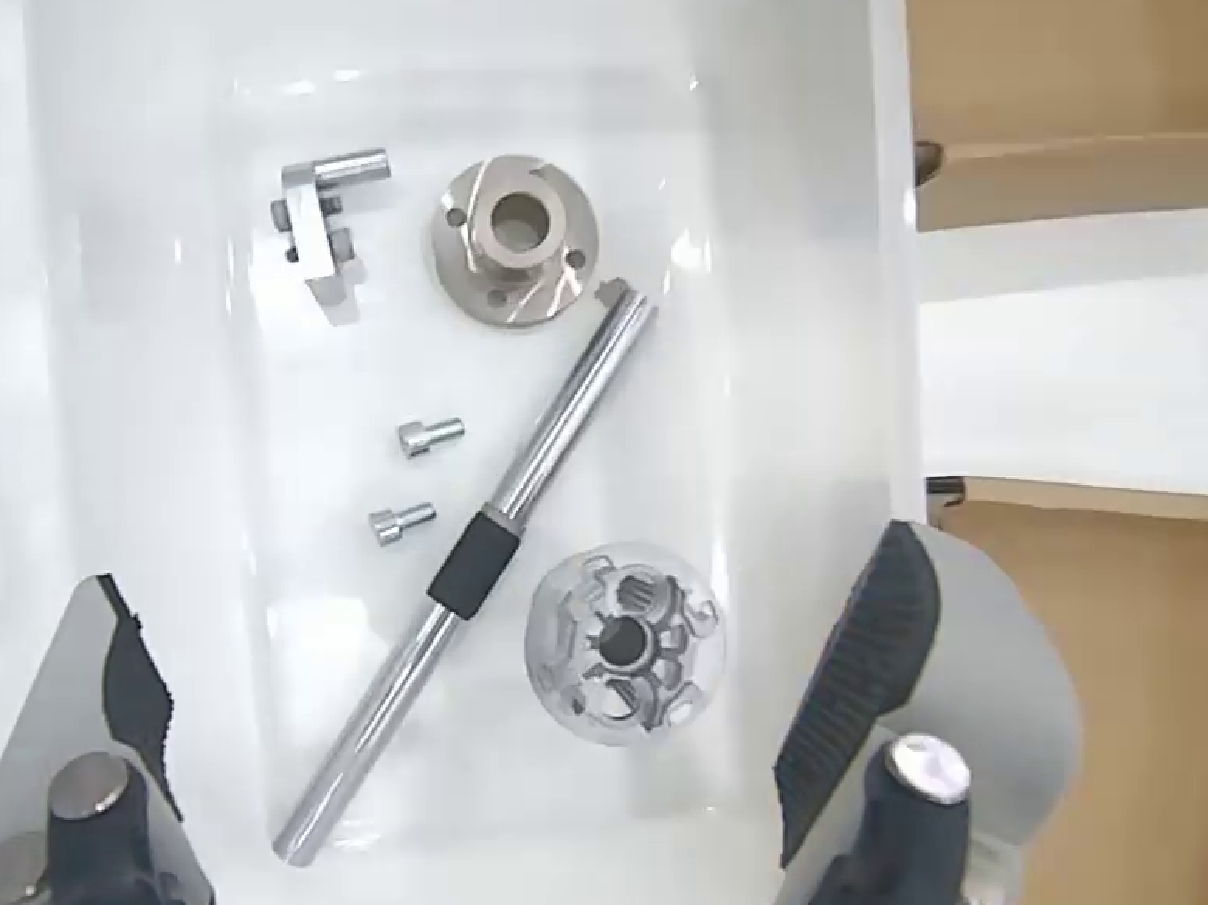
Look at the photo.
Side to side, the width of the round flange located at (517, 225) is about 5.7 cm.
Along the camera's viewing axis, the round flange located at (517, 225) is 25.2 cm out.
